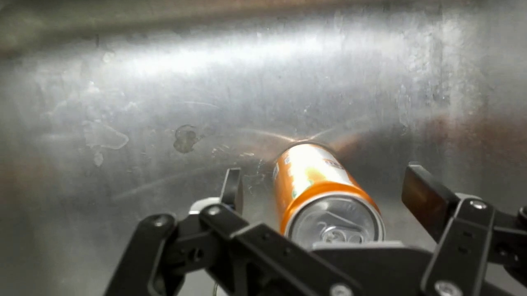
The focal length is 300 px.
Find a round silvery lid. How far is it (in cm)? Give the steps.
Position in the image: (337, 219)
Endpoints: (290, 224), (379, 215)
Size in pixels = sqrt((379 - 290)^2 + (224 - 215)^2) = 89 px
Physical size: about 4.9 cm
Distance from the camera = focal length * physical size / size in pixels = 300 * 4.9 / 89 = 16.5 cm
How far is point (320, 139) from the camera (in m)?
0.24
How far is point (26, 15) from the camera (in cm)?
21.3
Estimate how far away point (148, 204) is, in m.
0.25
